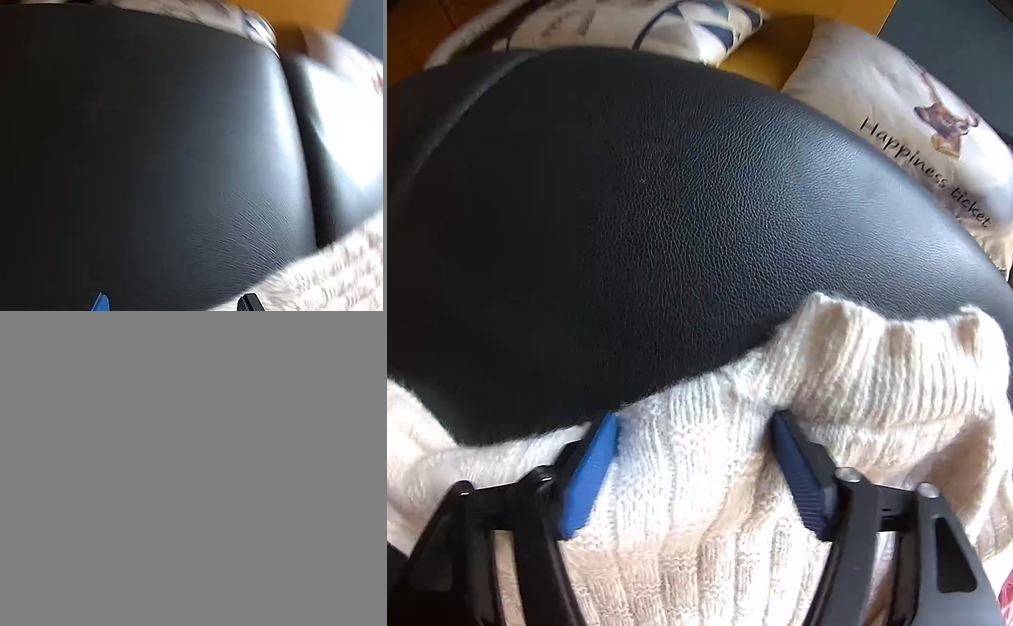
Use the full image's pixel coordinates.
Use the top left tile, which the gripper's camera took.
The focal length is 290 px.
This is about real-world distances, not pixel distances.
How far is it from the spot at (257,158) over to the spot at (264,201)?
0.042 metres
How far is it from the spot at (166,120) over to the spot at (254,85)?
0.128 metres
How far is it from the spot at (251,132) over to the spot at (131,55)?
0.160 metres
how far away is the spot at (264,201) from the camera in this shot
0.214 metres
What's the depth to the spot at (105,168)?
0.201 metres
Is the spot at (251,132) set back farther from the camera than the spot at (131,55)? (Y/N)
N
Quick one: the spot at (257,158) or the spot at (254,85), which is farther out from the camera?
the spot at (254,85)
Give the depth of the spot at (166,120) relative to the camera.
0.247 metres
